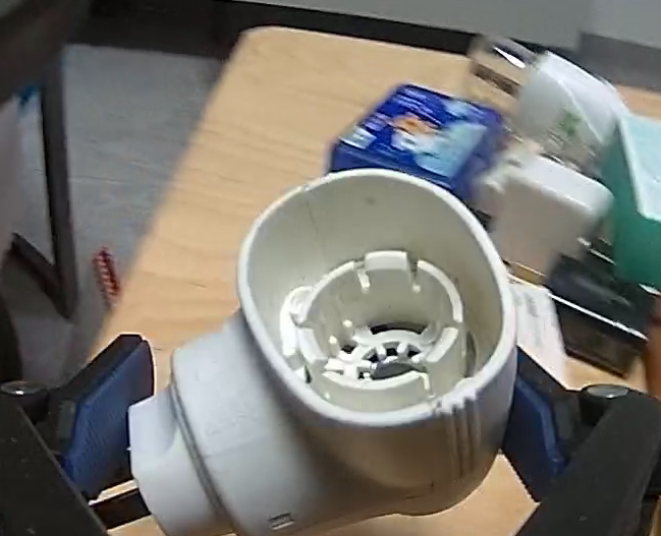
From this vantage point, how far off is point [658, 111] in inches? 18.9 in
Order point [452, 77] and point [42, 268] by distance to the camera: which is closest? point [452, 77]
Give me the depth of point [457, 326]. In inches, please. 5.0 in
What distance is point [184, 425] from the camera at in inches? 4.8 in
